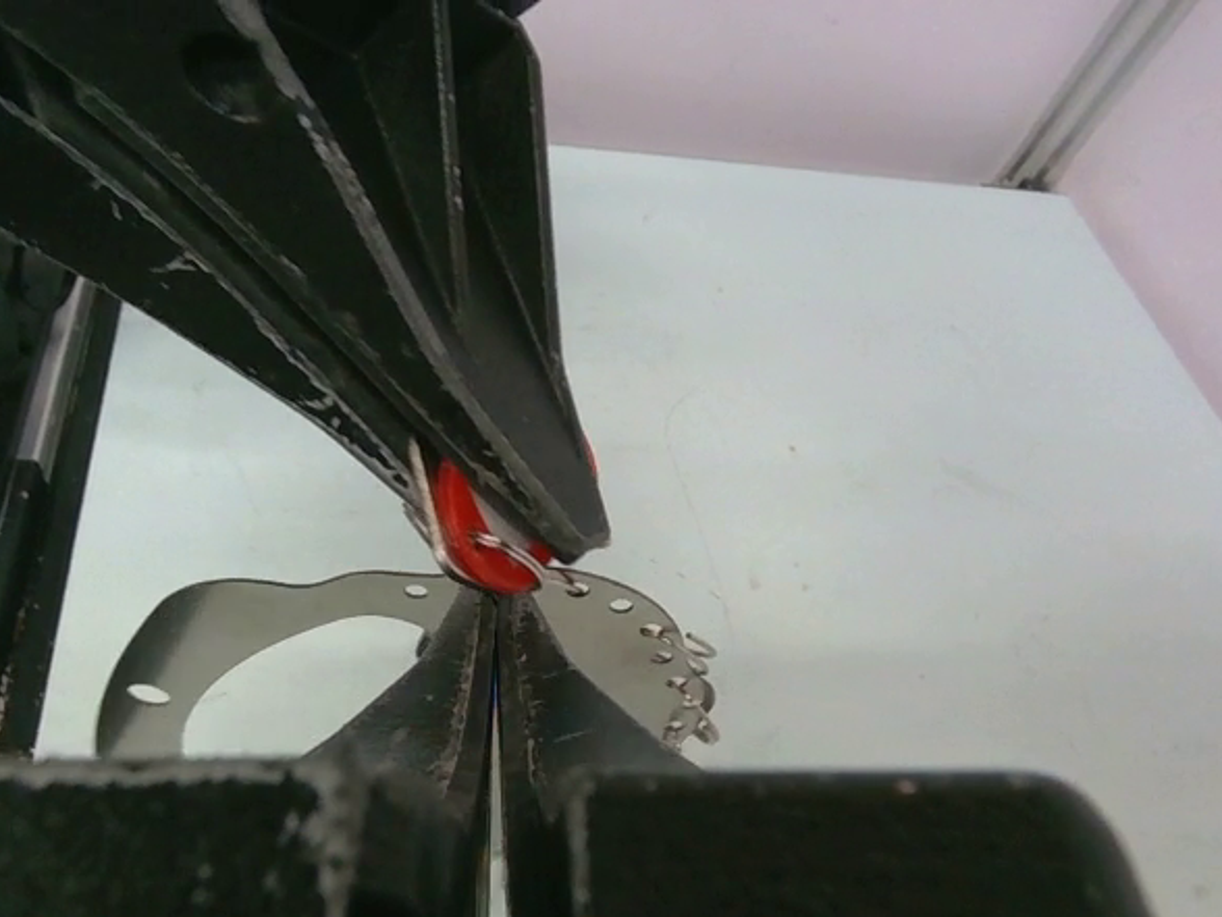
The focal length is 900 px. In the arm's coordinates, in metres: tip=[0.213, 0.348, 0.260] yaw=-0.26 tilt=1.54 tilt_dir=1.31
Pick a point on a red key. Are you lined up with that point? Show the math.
Red key: at (458, 510)
Spot straight below the gripper: (496, 605)
Offset right in the image ≈ -0.010 m
Offset up in the image ≈ -0.005 m (measured parallel to the ground, though from here the point appears above the landing spot)
Image right, in the arm's axes = (cos(yaw), sin(yaw)) = (cos(-0.26), sin(-0.26)) = (0.966, -0.257)
Image up, in the arm's axes = (-sin(yaw), cos(yaw)) = (0.257, 0.966)
Move = offset right · image right + offset up · image up = -0.010 · (0.966, -0.257) + (-0.005) · (0.257, 0.966) = (-0.011, -0.002) m
New position = tip + move = (0.213, 0.348) + (-0.011, -0.002) = (0.202, 0.346) m
Length of the move = √((-0.011)² + (-0.002)²) = 0.011 m
Lined up (within 0.02 m)? 0.011 < 0.02, so yes
